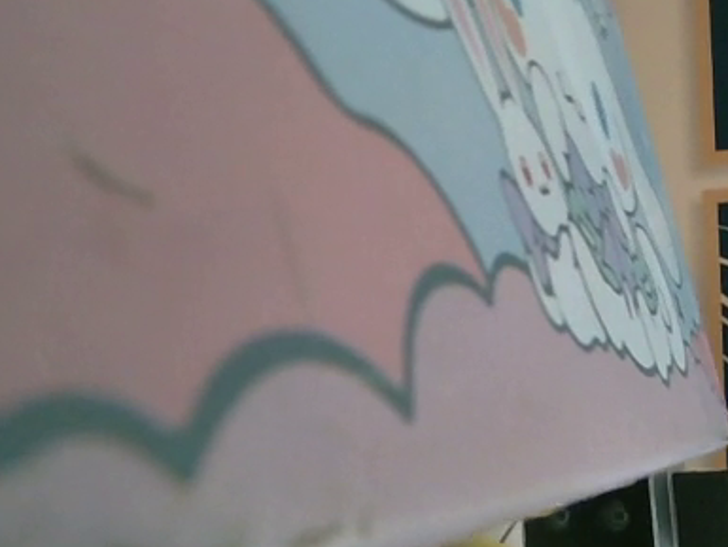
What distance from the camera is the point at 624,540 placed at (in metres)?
0.193

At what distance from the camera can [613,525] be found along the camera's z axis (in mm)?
196

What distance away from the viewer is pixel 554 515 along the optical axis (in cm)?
20.7

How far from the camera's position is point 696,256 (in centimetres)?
61.3

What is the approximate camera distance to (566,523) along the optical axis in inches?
8.09

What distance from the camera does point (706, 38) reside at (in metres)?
0.597

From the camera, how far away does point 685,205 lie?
613 mm
